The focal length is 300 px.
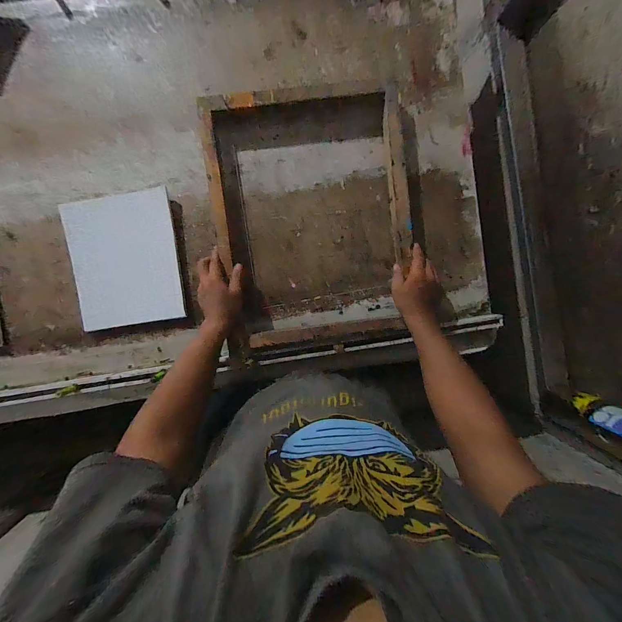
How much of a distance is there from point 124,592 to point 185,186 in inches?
24.91

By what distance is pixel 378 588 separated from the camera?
0.198 m

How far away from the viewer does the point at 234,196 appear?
0.636 metres

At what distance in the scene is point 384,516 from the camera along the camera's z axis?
25.2 centimetres

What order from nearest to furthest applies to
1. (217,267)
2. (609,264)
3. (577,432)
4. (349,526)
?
(349,526), (217,267), (609,264), (577,432)

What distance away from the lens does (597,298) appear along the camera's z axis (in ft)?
2.444

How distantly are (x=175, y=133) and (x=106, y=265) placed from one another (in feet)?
1.032

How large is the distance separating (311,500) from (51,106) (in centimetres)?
86.2

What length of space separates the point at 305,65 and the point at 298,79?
30 millimetres

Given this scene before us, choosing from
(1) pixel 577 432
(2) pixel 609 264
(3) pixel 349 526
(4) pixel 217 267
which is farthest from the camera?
(1) pixel 577 432

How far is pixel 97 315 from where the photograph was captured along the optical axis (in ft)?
2.109

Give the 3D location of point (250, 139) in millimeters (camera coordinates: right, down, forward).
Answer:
(-125, -354, 620)

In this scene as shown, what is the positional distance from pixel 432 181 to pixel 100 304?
760mm

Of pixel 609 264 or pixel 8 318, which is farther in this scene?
pixel 609 264

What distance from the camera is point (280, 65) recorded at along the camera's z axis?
0.624 m

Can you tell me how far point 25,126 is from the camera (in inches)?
24.08

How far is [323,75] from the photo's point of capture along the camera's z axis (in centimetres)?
62.5

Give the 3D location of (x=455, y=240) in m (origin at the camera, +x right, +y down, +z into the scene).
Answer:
(0.318, -0.154, 0.657)

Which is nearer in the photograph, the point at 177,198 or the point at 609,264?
the point at 177,198

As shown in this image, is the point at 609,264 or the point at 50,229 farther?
the point at 609,264

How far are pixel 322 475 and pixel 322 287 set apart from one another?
43.0cm

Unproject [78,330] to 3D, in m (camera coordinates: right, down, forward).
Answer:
(-0.499, 0.043, 0.643)

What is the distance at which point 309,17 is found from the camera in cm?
61.4
